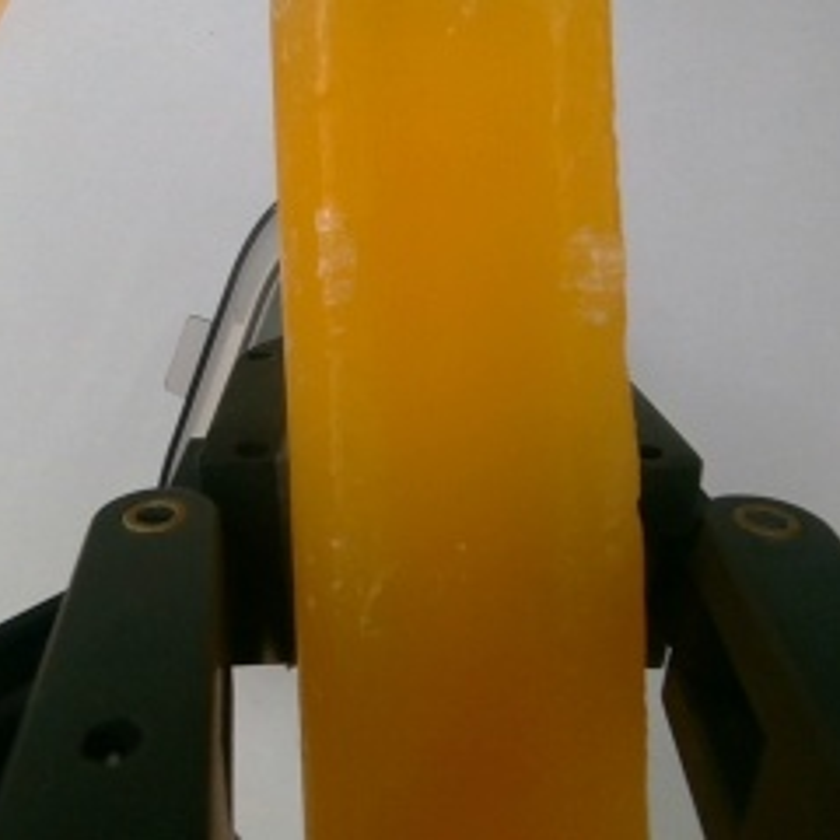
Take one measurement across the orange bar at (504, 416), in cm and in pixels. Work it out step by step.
Real size ≈ 3.4 cm
Opposite edges: (292, 425), (631, 412)
Size in the image = √((631 - 292)² + (425 - 412)²) = 339 px
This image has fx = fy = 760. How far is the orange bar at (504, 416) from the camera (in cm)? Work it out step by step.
Distance = focal length × real size / size in the image = 760 × 3.4 / 339 = 7.6 cm
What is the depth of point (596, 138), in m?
0.077
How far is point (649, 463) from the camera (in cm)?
8.2
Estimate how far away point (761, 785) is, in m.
0.061
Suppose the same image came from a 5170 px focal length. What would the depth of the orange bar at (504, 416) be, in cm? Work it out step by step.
Distance = focal length × real size / size in the image = 5170 × 3.4 / 339 = 51.9 cm
